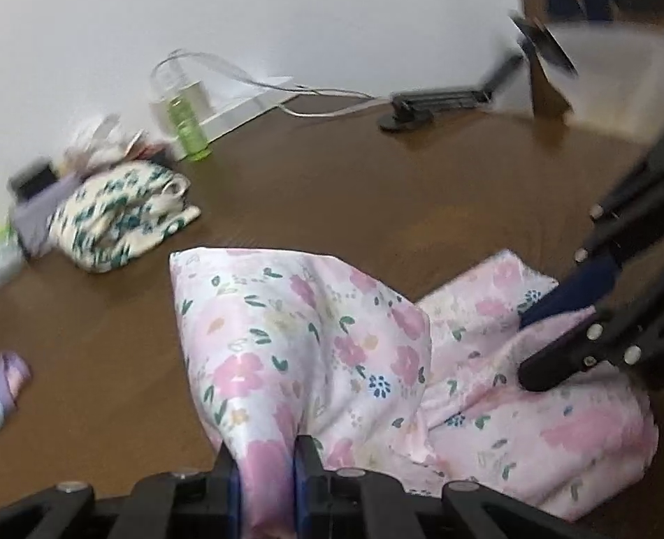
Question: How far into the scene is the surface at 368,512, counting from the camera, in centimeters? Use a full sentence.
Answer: Relative to the camera, the surface at 368,512 sits at a depth of 8.3 centimeters.

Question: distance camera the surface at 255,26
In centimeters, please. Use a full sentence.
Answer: In camera coordinates, the surface at 255,26 has a depth of 74.3 centimeters.

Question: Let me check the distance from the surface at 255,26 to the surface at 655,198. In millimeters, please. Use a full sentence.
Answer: The actual distance between the surface at 255,26 and the surface at 655,198 is close to 695 millimeters.

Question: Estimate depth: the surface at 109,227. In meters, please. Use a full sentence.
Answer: The surface at 109,227 sits 0.462 meters from the camera.

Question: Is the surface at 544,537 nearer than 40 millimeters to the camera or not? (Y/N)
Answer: N.

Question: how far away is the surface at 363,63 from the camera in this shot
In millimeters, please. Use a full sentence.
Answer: Measured from the camera, the surface at 363,63 is 884 millimeters away.

